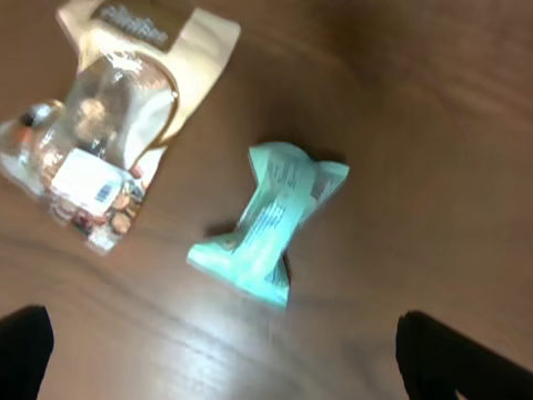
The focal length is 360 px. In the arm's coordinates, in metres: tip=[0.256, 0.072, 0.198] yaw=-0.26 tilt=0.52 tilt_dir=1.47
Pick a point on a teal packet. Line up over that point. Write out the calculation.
Teal packet: at (239, 256)
Going straight down, the gripper lands at: (243, 259)
Error right in the picture ≈ -0.004 m
Error up in the picture ≈ 0.002 m
Picture right, in the arm's axes = (cos(yaw), sin(yaw)) = (cos(-0.26), sin(-0.26)) = (0.966, -0.257)
Picture up, in the arm's axes = (-sin(yaw), cos(yaw)) = (0.257, 0.966)
Move = error right × picture right + error up × picture up = -0.004 × (0.966, -0.257) + 0.002 × (0.257, 0.966) = (-0.003, 0.003) m
Target = tip + move = (0.256, 0.072) + (-0.003, 0.003) = (0.253, 0.075) m
Distance to move = √((-0.003)² + 0.003²) = 0.004 m
Already lined up (within 0.02 m)? 0.004 < 0.02, so yes
